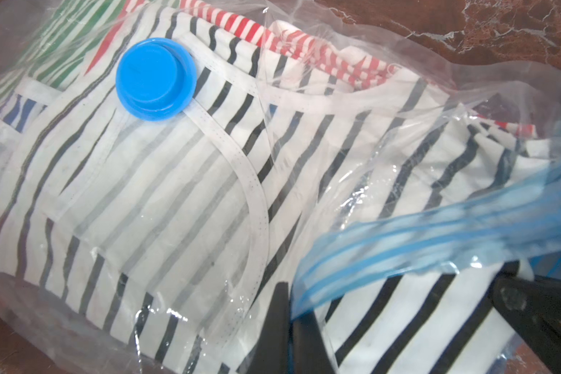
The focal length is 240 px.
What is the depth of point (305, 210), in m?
0.160
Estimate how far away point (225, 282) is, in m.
0.160
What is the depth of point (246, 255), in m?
0.162
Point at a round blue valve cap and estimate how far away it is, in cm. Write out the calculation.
Pixel: (157, 71)
Edge pixels: (156, 38), (156, 120)
Apparent span = 120 − 38 = 82 px
Physical span ≈ 5.1 cm
Distance from the camera = focal length × physical span ÷ apparent span = 240 × 5.1 ÷ 82 = 14.9 cm
